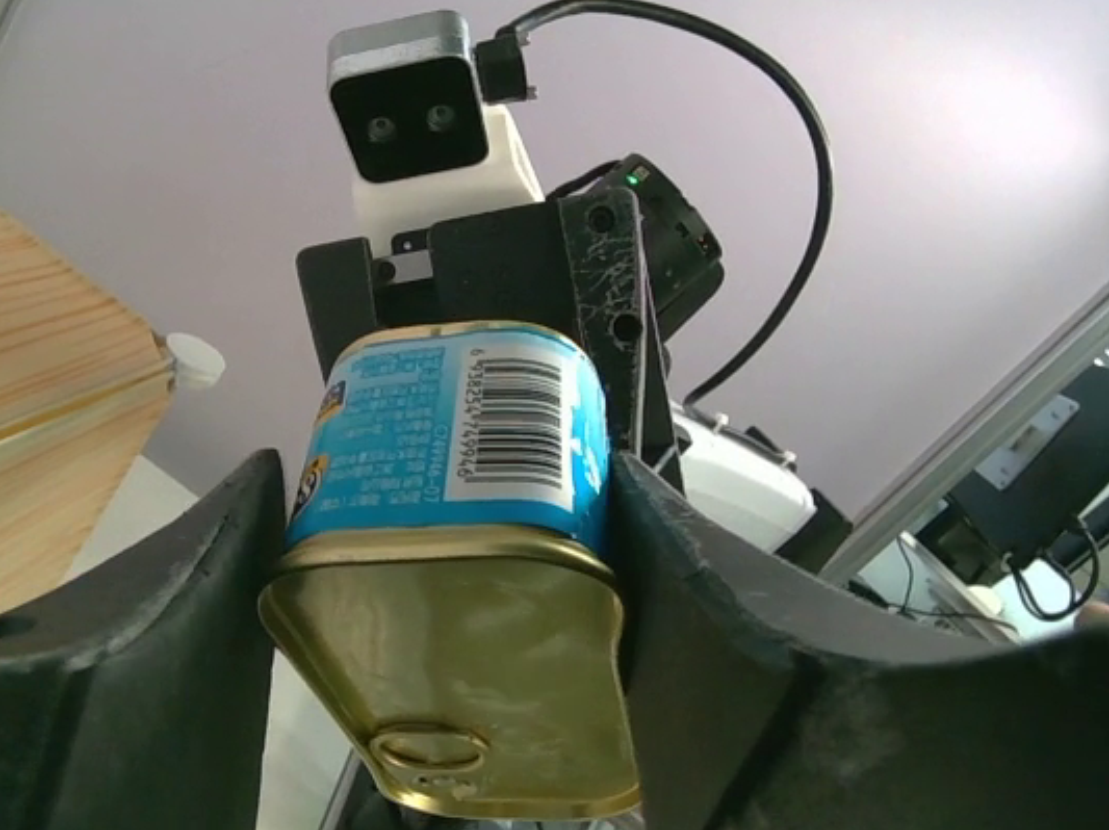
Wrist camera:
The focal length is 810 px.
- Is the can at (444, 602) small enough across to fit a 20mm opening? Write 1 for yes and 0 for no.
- 0
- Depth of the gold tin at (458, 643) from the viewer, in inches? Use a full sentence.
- The depth of the gold tin at (458, 643) is 4.7in.
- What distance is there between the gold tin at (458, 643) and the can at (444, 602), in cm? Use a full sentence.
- The distance from the gold tin at (458, 643) to the can at (444, 602) is 1.1cm.
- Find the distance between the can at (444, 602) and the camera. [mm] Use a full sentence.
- Measured from the camera, the can at (444, 602) is 113mm away.
